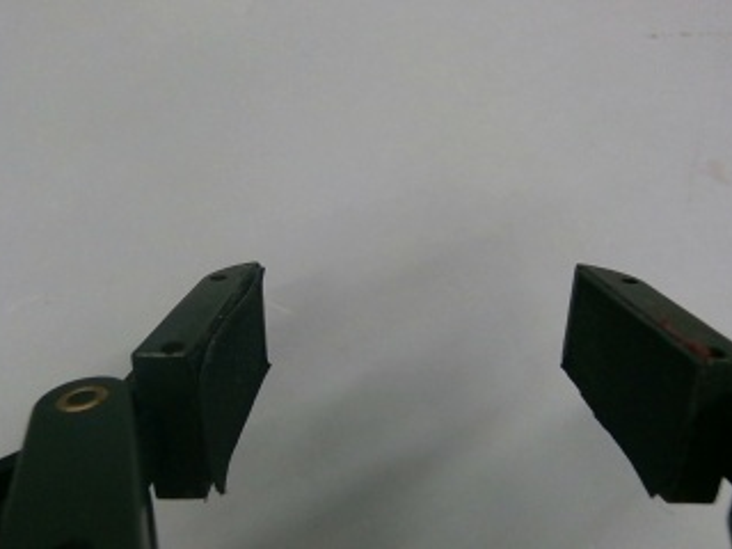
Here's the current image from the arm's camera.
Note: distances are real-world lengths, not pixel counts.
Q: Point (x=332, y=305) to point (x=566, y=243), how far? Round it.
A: roughly 8cm
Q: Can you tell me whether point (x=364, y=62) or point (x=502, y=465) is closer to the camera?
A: Point (x=502, y=465) is closest.
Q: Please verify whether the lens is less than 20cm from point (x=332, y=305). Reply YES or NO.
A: YES
